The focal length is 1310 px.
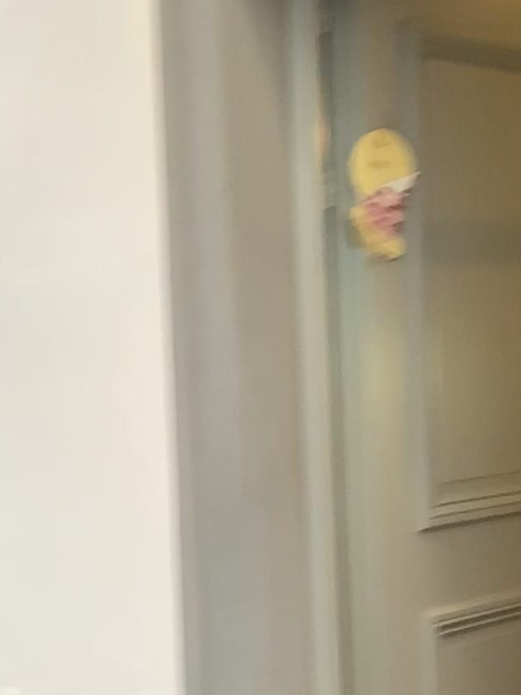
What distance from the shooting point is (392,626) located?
2753 mm

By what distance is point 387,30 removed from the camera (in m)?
2.80

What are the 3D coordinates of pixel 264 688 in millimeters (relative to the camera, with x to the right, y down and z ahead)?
(7, 678, 2595)

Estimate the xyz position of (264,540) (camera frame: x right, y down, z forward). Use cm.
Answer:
(1, 38, 259)

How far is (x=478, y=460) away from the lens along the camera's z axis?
2951 mm

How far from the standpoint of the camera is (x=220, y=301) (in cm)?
256

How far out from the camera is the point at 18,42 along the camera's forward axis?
124 inches

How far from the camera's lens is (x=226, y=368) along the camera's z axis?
8.40 feet

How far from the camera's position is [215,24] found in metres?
2.57

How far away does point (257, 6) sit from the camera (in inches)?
101

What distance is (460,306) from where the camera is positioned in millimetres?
2923
